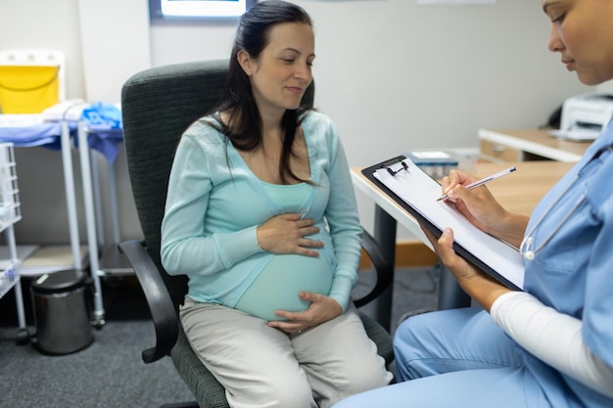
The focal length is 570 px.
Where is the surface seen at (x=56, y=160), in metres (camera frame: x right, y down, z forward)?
(-1.07, -0.18, 2.43)

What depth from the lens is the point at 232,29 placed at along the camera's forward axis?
7.82 ft

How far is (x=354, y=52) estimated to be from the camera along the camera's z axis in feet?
8.21

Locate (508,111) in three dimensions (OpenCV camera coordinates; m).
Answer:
(0.97, -0.44, 2.72)

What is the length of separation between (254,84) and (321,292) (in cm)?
51

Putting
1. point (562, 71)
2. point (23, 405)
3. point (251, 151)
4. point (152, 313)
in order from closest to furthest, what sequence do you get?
point (152, 313) → point (251, 151) → point (23, 405) → point (562, 71)

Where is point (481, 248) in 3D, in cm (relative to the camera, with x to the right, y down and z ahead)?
(30, 8, 97)

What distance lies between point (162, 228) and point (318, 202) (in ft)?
1.17

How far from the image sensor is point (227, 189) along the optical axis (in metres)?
1.24

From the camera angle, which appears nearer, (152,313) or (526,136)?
(152,313)

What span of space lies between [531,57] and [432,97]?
1.69 feet

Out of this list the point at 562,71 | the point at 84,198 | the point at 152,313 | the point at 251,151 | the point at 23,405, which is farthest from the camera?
the point at 562,71

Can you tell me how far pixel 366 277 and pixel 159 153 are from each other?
61.6 inches

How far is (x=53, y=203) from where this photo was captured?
2480 mm

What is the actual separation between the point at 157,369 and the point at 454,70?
1.81 m

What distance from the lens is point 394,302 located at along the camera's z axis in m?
2.46

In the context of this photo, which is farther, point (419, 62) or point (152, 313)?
point (419, 62)

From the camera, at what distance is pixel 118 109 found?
2.14 m

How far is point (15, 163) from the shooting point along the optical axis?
220 centimetres

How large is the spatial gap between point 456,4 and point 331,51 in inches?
23.7

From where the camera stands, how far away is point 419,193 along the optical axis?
1067 millimetres

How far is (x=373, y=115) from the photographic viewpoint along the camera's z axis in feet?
8.55

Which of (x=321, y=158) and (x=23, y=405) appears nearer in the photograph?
(x=321, y=158)
